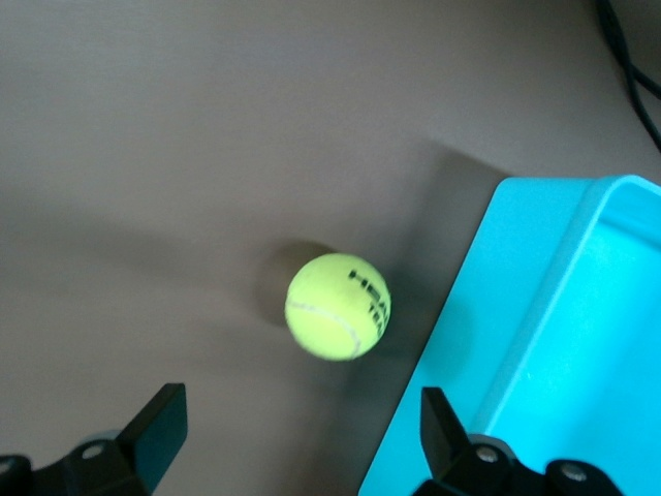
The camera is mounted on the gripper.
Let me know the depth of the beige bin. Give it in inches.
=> not in the image
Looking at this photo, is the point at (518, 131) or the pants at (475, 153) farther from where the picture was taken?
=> no pants in view
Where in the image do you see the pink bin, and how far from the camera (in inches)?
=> not in frame
Give a pixel on the blue bin, and its distance along the optical axis in inches.
=> (557, 342), 14.3 inches
Could you figure out which of the point at (602, 473) and the tennis ball is farther away?
=> the tennis ball
